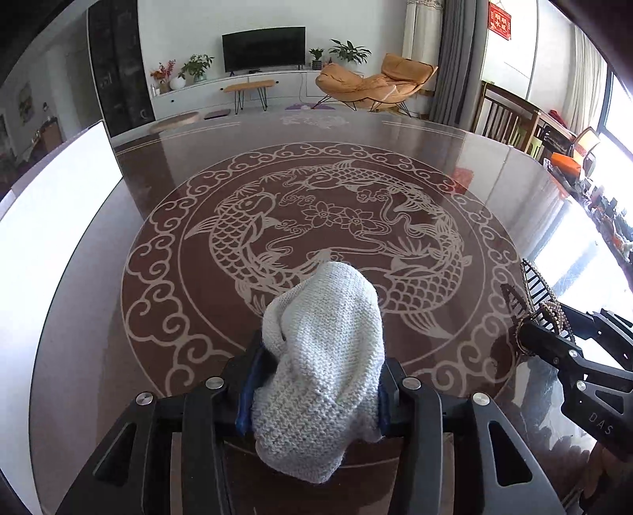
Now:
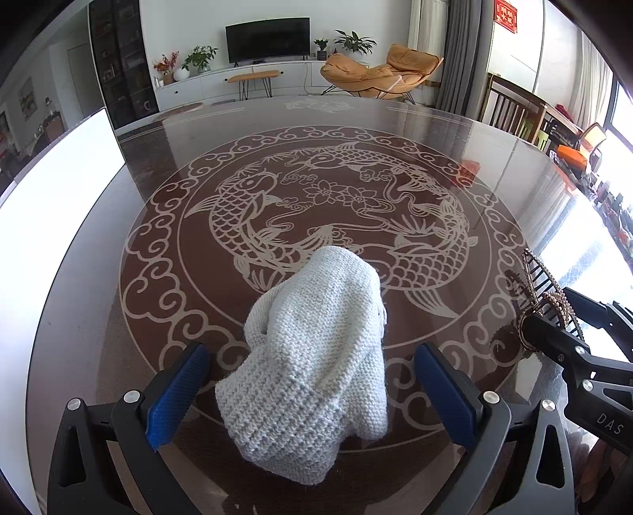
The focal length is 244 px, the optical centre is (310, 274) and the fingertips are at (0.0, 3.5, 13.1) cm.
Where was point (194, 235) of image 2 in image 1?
[195, 258]
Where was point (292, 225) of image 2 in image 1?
[291, 249]
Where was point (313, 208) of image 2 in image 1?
[311, 232]
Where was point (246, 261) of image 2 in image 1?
[247, 286]
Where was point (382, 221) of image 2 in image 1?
[379, 244]
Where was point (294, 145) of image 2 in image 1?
[292, 163]
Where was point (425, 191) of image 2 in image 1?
[420, 211]
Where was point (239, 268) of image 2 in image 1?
[241, 293]
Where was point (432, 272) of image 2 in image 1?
[427, 294]
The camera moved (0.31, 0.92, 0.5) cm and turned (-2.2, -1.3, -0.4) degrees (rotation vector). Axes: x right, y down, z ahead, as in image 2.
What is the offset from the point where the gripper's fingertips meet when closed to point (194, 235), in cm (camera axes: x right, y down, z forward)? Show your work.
In image 1: (195, 258)
Lens distortion: too large to triangulate
Depth by eye: about 16.0 cm
Right of the camera: about -8.3 cm
Down from the camera: about -2.8 cm
Offset = (right, down, depth) - fingertips = (-8.3, -2.8, 16.0) - (0.0, 3.5, 13.1) = (-8.3, -6.3, 2.9) cm
Between the fingers? no
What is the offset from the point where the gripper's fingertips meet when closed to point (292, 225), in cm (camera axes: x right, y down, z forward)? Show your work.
In image 1: (291, 249)
Lens distortion: small
Without the rotation = (291, 249) rotated by (2.2, 1.3, 0.4) degrees = (297, 239)
Shift in y = 239 - 225 = 14 px
Pixels from centre = 239 - 274 = -35 px
Depth = (focal length * move down - pixels from centre * move ahead) / shift = (244 * 0.92 - (-35) * 0.5) / 14 = (224.48 - (-17.5)) / 14 = 241.98 / 14 = 17.3 cm
Right of the camera = (x - centre x) * depth / focal length = (292 - 310) * 17.3 / 244 = -1.3 cm
Down from the camera = (y - centre y) * depth / focal length = (225 - 274) * 17.3 / 244 = -3.5 cm
Offset = (right, down, depth) - fingertips = (-1.3, -3.5, 17.3) - (0.0, 3.5, 13.1) = (-1.3, -7.0, 4.2) cm
Between the fingers? no
